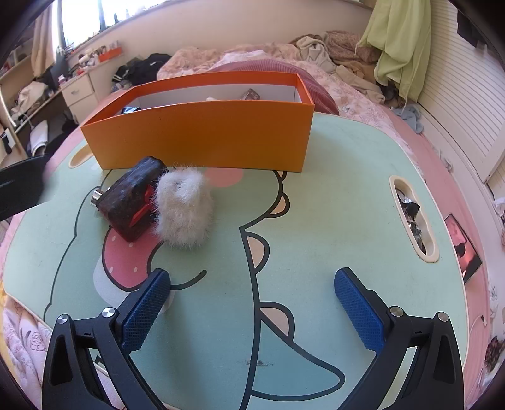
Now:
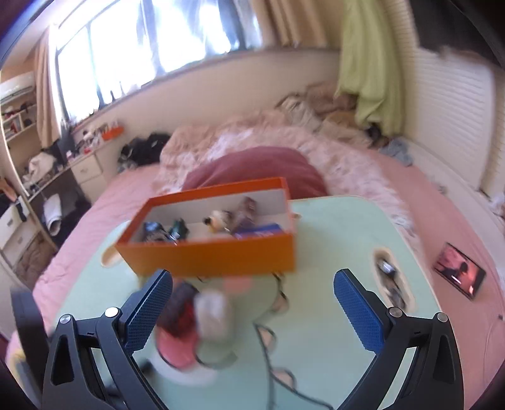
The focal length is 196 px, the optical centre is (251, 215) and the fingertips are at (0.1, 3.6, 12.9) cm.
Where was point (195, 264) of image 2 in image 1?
[175, 143]
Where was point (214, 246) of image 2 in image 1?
[202, 107]
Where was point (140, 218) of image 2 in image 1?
[118, 104]
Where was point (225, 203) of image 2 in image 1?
[225, 93]
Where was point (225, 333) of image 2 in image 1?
[197, 234]
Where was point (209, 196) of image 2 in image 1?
[206, 84]
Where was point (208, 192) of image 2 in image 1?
[206, 79]
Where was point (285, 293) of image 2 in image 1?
[286, 194]
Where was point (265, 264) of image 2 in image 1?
[268, 151]
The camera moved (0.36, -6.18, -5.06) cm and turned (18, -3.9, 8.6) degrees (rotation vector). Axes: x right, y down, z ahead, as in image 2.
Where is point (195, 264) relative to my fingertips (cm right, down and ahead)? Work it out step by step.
Match in image 1: (175, 143)
Lens distortion: too large to triangulate
Estimated depth ≈ 23.0 cm
Right of the camera ≈ -7.0 cm
Down from the camera ≈ 6.1 cm
Offset = (right, down, depth) - fingertips = (-7.0, 6.1, 23.0) - (0.1, 3.6, 12.9) = (-7.1, 2.5, 10.1) cm
Between the fingers? no
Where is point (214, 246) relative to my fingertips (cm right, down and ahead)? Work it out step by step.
Match in image 1: (202, 107)
Lens distortion: too large to triangulate
Estimated depth ≈ 20.8 cm
Right of the camera ≈ -4.1 cm
Down from the camera ≈ 3.3 cm
Offset = (right, down, depth) - fingertips = (-4.1, 3.3, 20.8) - (0.1, 3.6, 12.9) = (-4.2, -0.3, 7.9) cm
Between the fingers? no
